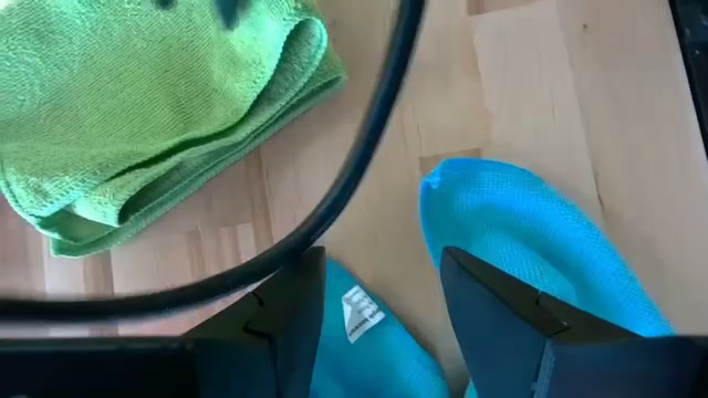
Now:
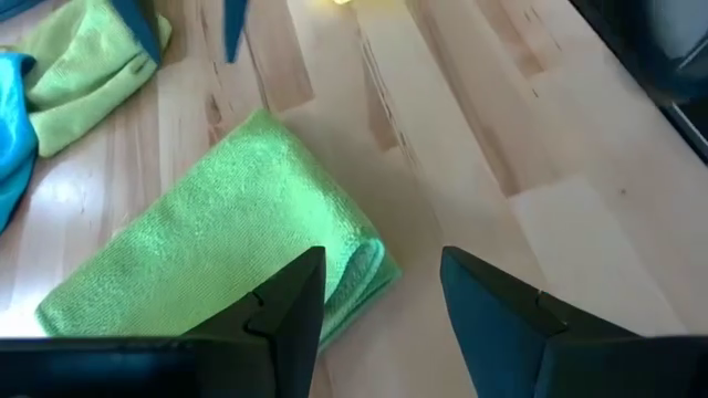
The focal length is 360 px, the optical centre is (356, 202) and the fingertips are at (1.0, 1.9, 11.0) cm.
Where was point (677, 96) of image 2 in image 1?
out of view
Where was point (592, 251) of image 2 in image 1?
[536, 82]
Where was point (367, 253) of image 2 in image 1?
[310, 40]
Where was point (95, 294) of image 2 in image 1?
[6, 58]
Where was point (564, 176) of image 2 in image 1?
[533, 1]
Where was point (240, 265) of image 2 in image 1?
[177, 49]
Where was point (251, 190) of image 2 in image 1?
out of view
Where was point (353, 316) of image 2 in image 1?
[291, 114]
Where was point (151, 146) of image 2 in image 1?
out of view
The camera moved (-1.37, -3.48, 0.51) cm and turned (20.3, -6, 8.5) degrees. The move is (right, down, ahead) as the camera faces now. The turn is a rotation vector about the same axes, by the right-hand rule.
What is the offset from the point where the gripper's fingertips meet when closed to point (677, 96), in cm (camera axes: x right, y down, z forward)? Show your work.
Same point in image 1: out of view, so can't triangulate
Estimated depth ≈ 18.7 cm
Right of the camera ≈ 16.9 cm
Down from the camera ≈ -5.6 cm
Offset = (right, down, depth) − fingertips = (16.9, -5.6, 18.7) − (1.0, 1.9, 11.0) = (15.9, -7.5, 7.7) cm
Between the fingers? no
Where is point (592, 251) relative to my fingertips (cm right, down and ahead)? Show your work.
Same point in image 1: (536, 82)
Lens distortion: small
Without the rotation = (536, 82) rotated by (-20.3, 6, -8.5) degrees = (561, 183)
Disparity in y = 183 − 251 = -68 px
Pixels from centre = 183 − 202 = -19 px
Depth = (focal length × move down − pixels from centre × move ahead) ÷ disparity = (360 × (-3.48) − (-19) × 0.51) ÷ (-68) = (-1252.8 − (-9.69)) ÷ (-68) = -1243.11 ÷ (-68) = 18.3 cm
Right of the camera ≈ 12.2 cm
Down from the camera ≈ 2.5 cm
Offset = (right, down, depth) − fingertips = (12.2, 2.5, 18.3) − (1.0, 1.9, 11.0) = (11.2, 0.6, 7.3) cm
Between the fingers? no
